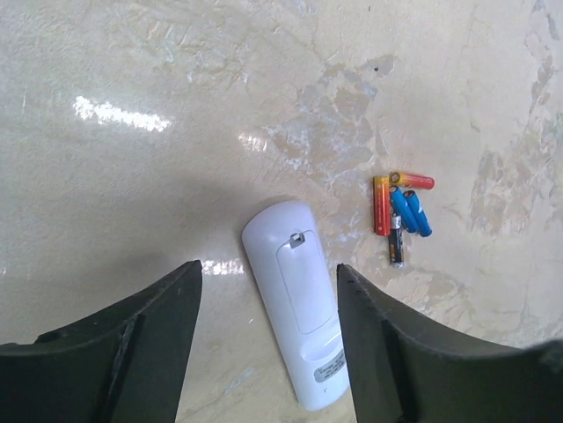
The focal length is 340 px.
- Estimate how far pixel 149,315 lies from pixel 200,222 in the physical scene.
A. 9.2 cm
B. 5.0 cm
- A.
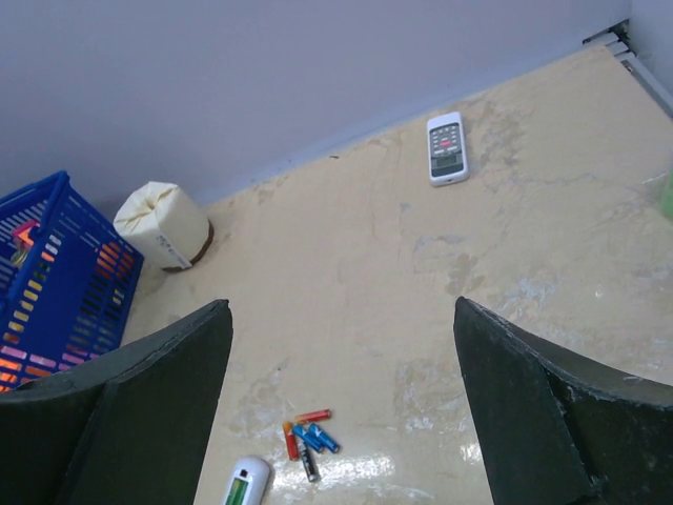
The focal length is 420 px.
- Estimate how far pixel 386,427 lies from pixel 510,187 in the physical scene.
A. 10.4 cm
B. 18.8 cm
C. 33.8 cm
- C.
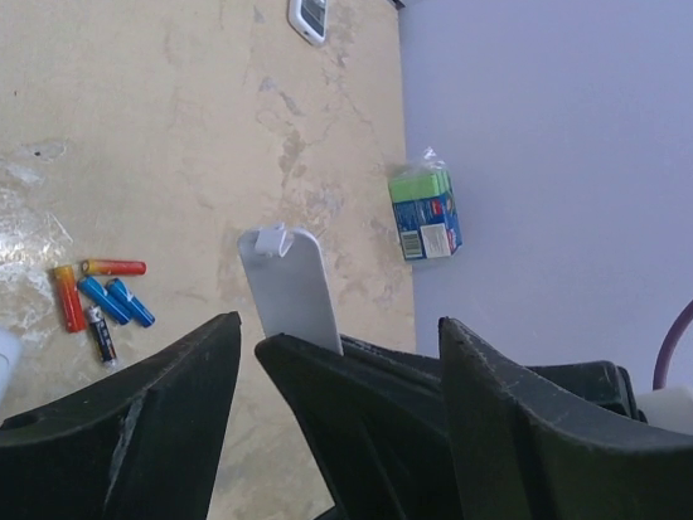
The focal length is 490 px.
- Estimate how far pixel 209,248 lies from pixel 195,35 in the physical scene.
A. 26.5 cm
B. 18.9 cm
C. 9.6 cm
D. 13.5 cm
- B.
